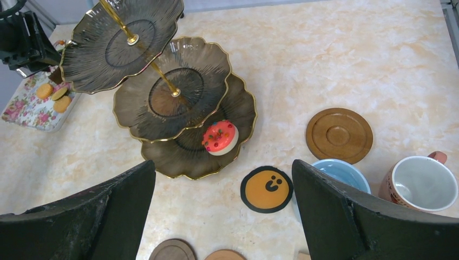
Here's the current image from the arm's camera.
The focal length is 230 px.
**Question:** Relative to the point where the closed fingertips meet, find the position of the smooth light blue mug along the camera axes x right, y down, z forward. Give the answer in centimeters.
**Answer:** [16.2, 3.5, 18.3]

